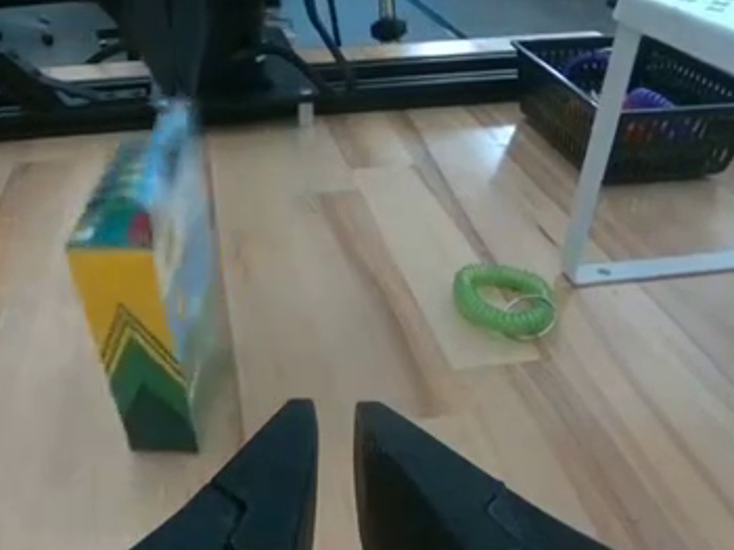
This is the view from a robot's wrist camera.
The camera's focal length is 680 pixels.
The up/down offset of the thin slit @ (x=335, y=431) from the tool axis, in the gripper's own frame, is 3 in down.
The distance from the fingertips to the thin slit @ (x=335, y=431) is 6 in.
